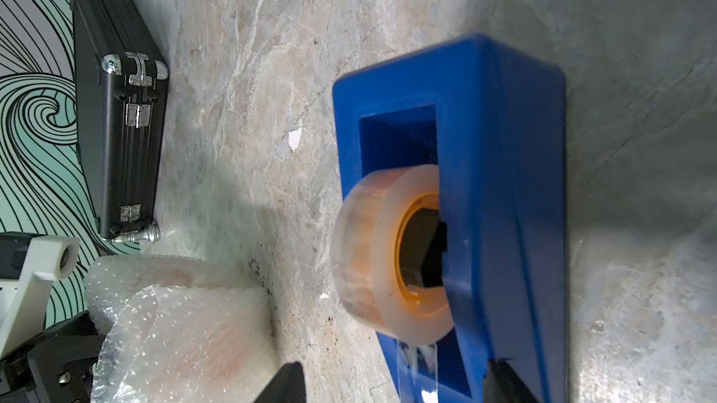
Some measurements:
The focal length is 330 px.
To place the mug at the tape roll, the robot would have to move it horizontally to the right in the image.
Horizontally in the image, the tape roll is, relative to the bubble wrap seen at (x=171, y=305), to the right.
the on-screen vertical direction for getting the mug to the tape roll is up
Judged by distance to the camera, the bubble wrap seen at (x=171, y=305) versus the tape roll is farther.
